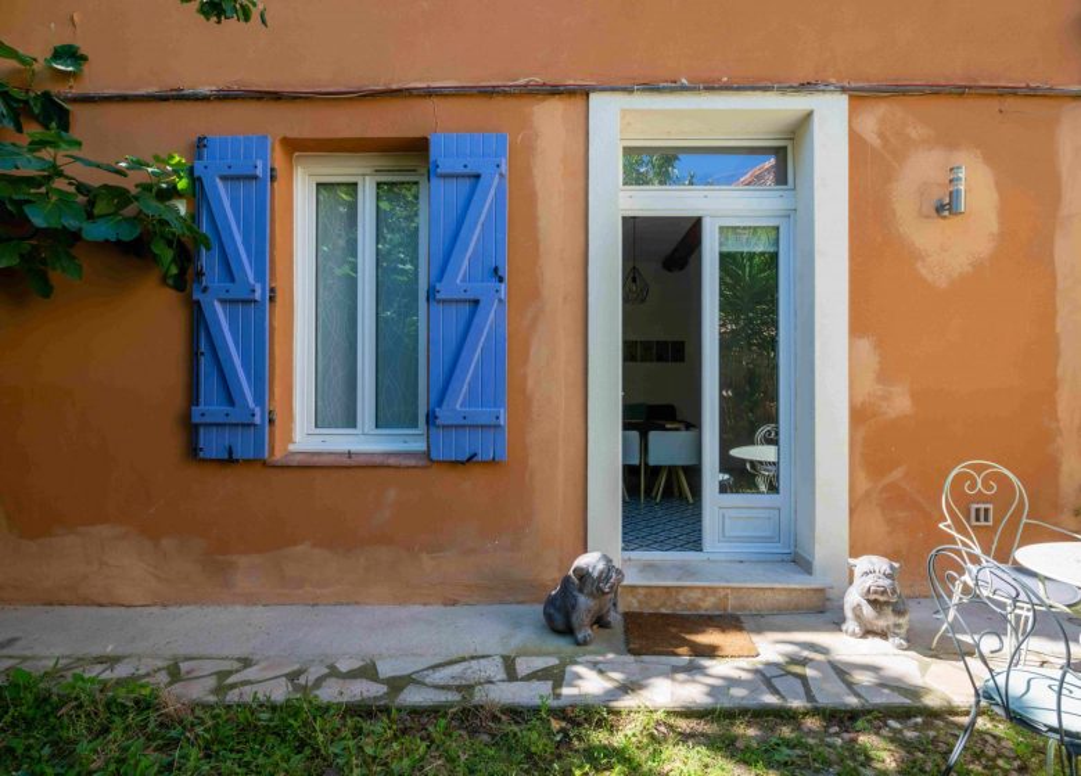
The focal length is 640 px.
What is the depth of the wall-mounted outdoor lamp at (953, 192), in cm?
358.6
